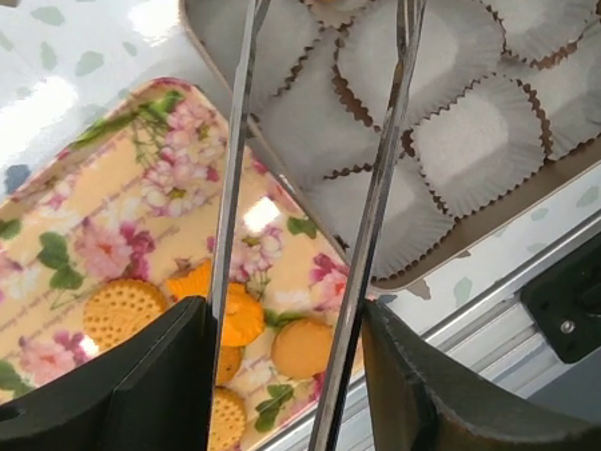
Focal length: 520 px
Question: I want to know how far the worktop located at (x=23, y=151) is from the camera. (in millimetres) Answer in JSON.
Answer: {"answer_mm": 286}

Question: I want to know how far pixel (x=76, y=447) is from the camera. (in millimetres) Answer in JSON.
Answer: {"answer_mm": 63}

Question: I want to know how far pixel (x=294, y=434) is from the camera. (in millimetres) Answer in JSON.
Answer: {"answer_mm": 361}

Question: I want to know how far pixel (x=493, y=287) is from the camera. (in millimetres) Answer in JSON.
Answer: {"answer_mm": 343}

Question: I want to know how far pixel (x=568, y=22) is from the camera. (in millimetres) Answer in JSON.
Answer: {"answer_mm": 270}

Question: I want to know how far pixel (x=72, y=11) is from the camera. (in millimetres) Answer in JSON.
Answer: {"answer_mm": 267}

